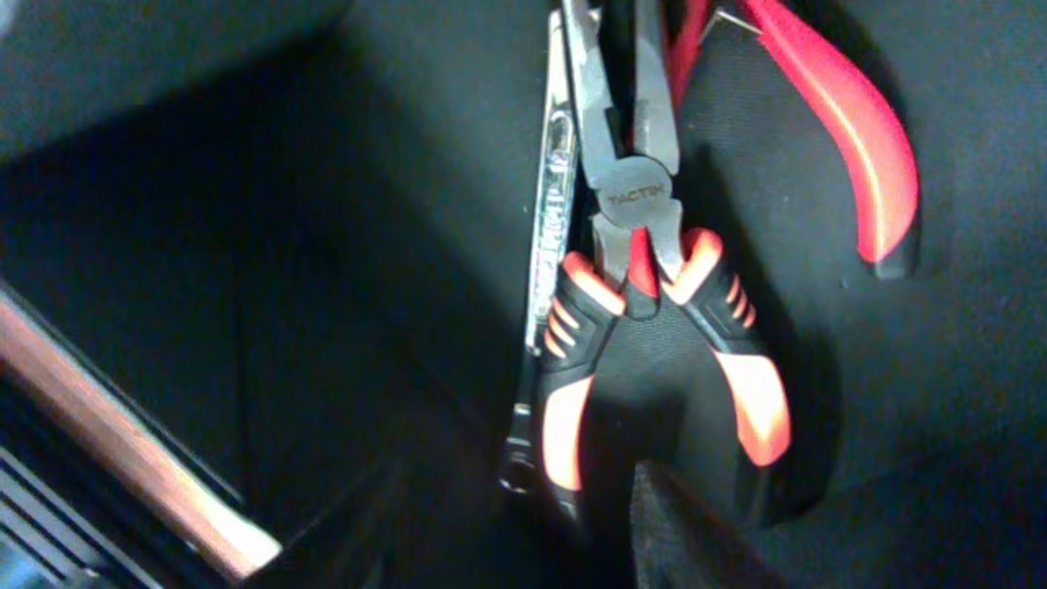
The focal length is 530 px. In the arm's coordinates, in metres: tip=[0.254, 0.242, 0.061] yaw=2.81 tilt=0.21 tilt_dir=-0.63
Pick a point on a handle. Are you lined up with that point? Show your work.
Handle: at (586, 303)
Where the gripper would land: (553, 368)
Offset right in the picture ~ 0.007 m
Offset up in the picture ~ 0.019 m
Picture right, in the arm's axes = (cos(yaw), sin(yaw)) = (cos(2.81), sin(2.81)) = (-0.946, 0.326)
Picture up, in the arm's axes = (-sin(yaw), cos(yaw)) = (-0.326, -0.946)
Move = offset right * picture right + offset up * picture up = 0.007 * (-0.946, 0.326) + 0.019 * (-0.326, -0.946) = (-0.013, -0.016) m
New position = tip + move = (0.254, 0.242) + (-0.013, -0.016) = (0.241, 0.226) m
Distance to move = sqrt((-0.013)**2 + (-0.016)**2) = 0.021 m
Lined up (within 0.02 m)? 0.021 >= 0.02, so no
